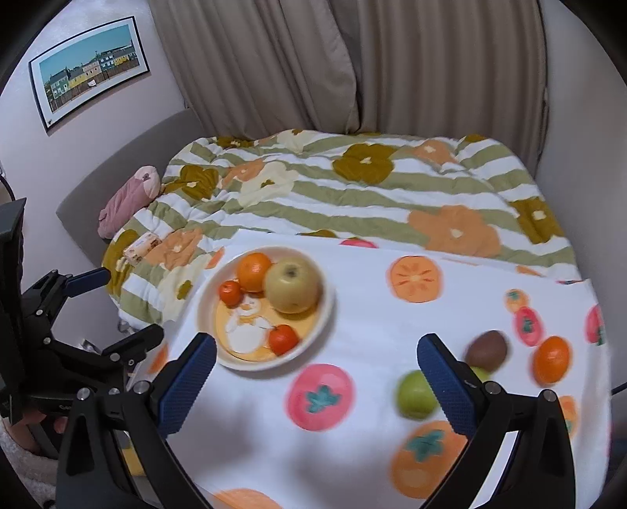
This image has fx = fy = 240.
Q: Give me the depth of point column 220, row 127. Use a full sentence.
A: Point column 220, row 127 appears at a camera distance of 52.7 inches.
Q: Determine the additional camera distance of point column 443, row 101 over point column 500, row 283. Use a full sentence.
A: With point column 500, row 283 set to zero depth, point column 443, row 101 sits at 22.3 inches.
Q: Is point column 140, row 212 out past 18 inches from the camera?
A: yes
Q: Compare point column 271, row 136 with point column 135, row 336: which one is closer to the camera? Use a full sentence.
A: Comparing point column 271, row 136 with point column 135, row 336, the nearer to the camera is point column 135, row 336.
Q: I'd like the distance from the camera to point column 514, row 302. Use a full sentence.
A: The scene depth at point column 514, row 302 is 10.1 inches.
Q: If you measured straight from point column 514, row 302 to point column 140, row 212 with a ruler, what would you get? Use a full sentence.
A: The straight-line distance between point column 514, row 302 and point column 140, row 212 is 48.7 inches.
